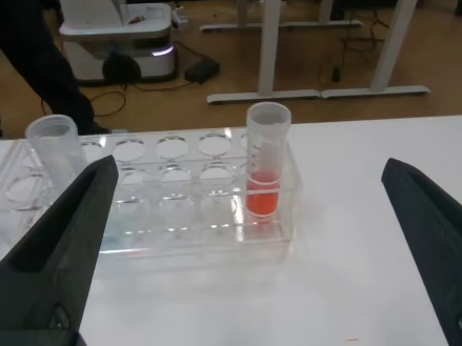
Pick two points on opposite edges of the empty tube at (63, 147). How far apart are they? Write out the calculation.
Actual size ≈ 2.8 cm
Edges: (41, 160), (78, 139)
Apparent size = √((78 − 41)² + (160 − 139)²) = 43 px
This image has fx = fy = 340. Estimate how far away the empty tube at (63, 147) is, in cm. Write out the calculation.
Distance from the camera = focal length × actual size / apparent size = 340 × 2.8 / 43 = 22.1 cm
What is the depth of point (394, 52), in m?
1.603
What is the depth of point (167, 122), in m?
1.634
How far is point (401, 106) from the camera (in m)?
1.714
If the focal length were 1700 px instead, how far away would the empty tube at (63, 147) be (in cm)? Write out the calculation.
Distance from the camera = focal length × actual size / apparent size = 1700 × 2.8 / 43 = 110.7 cm
